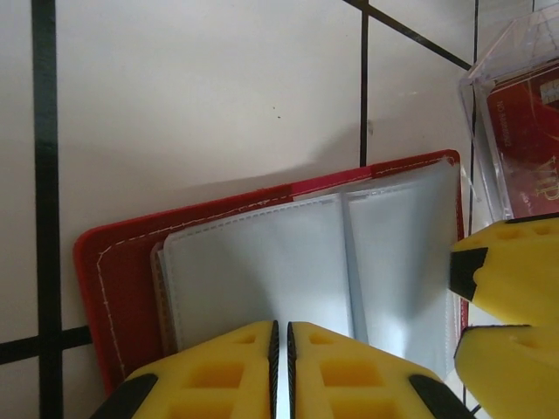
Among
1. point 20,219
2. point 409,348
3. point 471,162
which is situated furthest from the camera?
point 471,162

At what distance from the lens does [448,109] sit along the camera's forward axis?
0.172 metres

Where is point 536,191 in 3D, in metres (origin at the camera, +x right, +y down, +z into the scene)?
(0.151, -0.012, 0.199)

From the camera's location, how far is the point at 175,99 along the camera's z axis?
0.272 feet

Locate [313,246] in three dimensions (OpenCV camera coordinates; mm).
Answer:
(11, 11, 108)

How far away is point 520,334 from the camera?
0.085 meters

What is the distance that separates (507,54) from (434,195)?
107 mm

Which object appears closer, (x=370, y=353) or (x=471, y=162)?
(x=370, y=353)

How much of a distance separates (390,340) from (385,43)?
4.63 inches

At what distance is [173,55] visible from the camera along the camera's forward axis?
0.082 m

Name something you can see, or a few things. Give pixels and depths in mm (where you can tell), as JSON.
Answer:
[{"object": "clear plastic box", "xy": [515, 44]}, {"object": "red credit card", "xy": [528, 140], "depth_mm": 185}, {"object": "card holder", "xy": [288, 263], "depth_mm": 102}]

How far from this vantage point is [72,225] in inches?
2.76

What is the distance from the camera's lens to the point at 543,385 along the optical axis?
0.075 metres

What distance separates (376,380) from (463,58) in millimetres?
180

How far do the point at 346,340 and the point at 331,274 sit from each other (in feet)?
0.123

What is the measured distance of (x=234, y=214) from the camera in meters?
0.093

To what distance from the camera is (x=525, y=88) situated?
17.4cm

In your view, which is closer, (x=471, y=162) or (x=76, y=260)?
(x=76, y=260)
